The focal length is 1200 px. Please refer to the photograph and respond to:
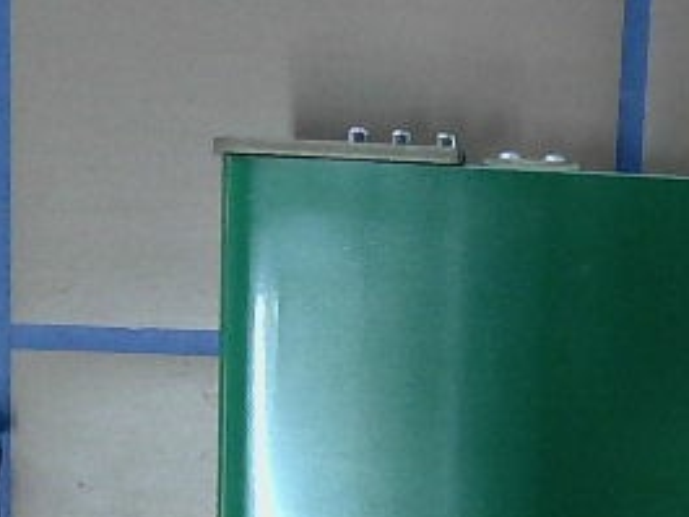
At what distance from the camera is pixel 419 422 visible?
400 millimetres

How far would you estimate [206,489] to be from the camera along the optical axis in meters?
0.49

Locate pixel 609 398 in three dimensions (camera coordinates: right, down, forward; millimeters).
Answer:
(87, 46, 390)

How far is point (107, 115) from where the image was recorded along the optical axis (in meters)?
0.49

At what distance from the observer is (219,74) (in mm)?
479

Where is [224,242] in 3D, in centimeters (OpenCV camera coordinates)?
(-3.8, -0.5, 41.0)

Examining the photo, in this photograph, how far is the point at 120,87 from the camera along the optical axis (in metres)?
0.48

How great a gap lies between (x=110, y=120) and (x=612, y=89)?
0.19 metres

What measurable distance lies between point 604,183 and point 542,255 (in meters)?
0.03

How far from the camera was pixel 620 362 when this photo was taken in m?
0.39

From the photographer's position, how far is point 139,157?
48.5 cm

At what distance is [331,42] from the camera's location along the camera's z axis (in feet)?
1.55

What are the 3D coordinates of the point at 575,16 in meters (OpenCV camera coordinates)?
(0.088, -0.092, 0.458)

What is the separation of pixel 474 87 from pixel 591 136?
1.91 inches

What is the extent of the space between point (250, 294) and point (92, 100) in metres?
0.13

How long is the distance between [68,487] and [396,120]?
195 mm

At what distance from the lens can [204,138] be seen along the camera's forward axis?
48.1cm
